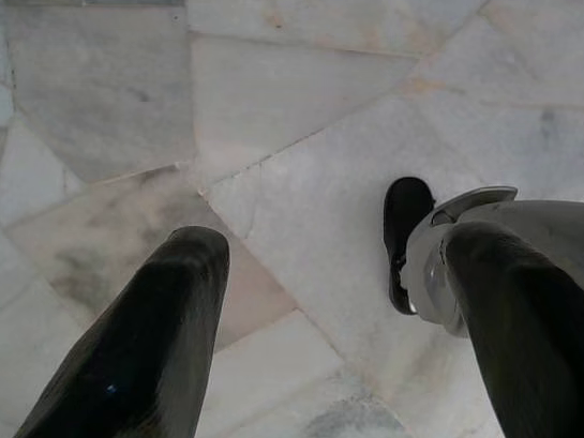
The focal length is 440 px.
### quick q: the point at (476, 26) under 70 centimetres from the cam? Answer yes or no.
yes

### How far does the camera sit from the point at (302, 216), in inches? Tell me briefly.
The point at (302, 216) appears at a camera distance of 25.2 inches.

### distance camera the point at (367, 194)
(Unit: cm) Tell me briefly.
Seen from the camera, the point at (367, 194) lies at a depth of 62.0 centimetres.

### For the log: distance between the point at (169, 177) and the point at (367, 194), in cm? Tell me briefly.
Straight-line distance, the point at (169, 177) to the point at (367, 194): 29.8 centimetres.

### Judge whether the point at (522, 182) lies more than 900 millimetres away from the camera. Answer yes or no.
no

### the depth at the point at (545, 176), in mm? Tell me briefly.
Seen from the camera, the point at (545, 176) lies at a depth of 578 millimetres.

